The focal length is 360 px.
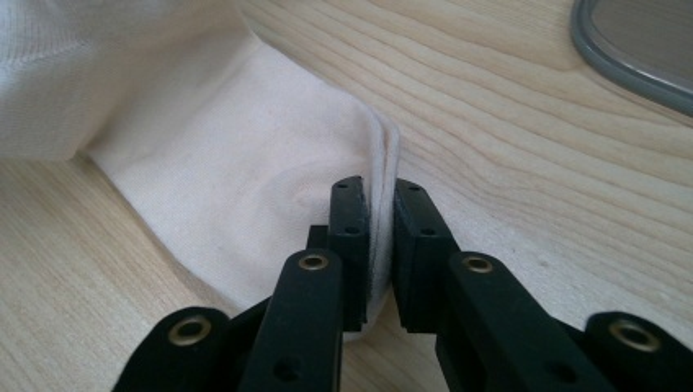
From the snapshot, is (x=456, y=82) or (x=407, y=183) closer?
(x=407, y=183)

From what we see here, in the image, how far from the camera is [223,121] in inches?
5.02

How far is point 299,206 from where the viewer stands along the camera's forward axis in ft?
0.34

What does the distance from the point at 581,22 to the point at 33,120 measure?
0.20 meters

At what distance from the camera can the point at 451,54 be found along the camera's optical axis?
0.482 feet

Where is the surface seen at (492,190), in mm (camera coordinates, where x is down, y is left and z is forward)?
(-2, -49, 118)

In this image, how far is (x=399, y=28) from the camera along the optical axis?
0.16 m

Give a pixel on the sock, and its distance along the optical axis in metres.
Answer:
[245,178], 0.112 metres

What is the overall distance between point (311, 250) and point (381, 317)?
3.8 centimetres

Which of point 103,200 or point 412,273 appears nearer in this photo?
point 412,273

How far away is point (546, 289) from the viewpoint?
0.10m

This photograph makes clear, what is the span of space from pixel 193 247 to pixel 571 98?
14.2cm

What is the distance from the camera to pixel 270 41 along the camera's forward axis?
15.8 centimetres

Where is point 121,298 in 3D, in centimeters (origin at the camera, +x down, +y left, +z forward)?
(3.2, 7.0, 11.1)

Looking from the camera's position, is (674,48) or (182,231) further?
(674,48)

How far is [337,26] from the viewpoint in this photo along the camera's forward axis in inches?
6.28

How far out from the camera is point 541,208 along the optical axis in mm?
114

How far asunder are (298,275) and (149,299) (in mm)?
72
